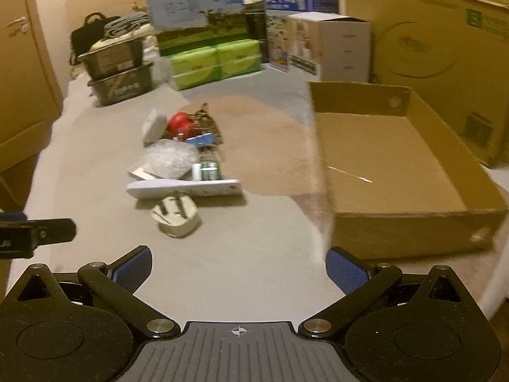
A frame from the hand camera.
Where in the image do you see an open cardboard box, and how far from the camera (in inches)? It may not be in the frame, in which case answer "not visible". -> <415, 228>, 7.9 inches
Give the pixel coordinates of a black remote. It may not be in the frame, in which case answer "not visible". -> not visible
